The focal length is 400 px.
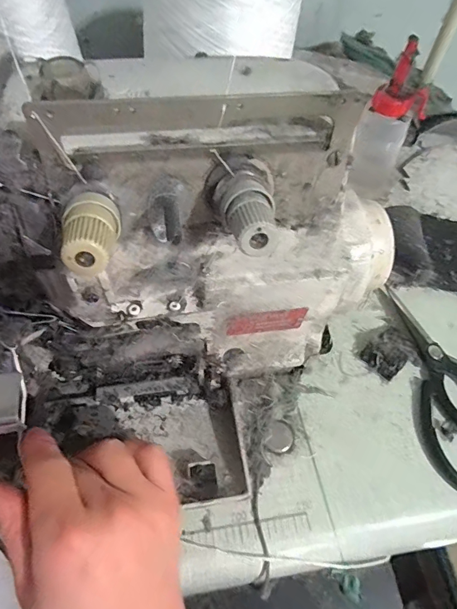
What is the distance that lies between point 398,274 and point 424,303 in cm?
3.7

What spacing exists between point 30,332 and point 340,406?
23.9 centimetres

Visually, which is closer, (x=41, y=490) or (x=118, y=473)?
(x=41, y=490)

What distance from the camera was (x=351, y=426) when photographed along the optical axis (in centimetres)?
32.3

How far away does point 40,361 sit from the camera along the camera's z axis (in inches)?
12.09

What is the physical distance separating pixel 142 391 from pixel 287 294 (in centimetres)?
13.5

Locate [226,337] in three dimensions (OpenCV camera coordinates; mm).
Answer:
(-1, 24, 293)

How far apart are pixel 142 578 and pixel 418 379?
10.27 inches

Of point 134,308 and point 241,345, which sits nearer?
point 134,308

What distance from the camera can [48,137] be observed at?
0.16 meters

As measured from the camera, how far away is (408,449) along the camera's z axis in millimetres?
315

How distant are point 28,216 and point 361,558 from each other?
1.035 feet

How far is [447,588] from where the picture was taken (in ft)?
1.62

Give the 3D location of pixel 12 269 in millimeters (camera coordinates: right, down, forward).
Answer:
(-118, -19, 219)

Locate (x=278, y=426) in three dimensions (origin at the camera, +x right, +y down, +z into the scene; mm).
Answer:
(40, 97, 318)

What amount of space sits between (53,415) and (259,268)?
18.3cm

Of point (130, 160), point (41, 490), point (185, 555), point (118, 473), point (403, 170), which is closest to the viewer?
point (130, 160)

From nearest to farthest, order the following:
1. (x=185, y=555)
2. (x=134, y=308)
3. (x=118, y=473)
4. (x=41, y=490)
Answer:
1. (x=41, y=490)
2. (x=118, y=473)
3. (x=134, y=308)
4. (x=185, y=555)

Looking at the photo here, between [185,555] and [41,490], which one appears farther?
[185,555]

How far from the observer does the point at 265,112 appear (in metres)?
0.17

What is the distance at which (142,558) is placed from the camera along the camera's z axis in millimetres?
186

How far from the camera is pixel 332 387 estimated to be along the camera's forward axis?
0.34 meters

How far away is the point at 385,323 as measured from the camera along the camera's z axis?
365 millimetres
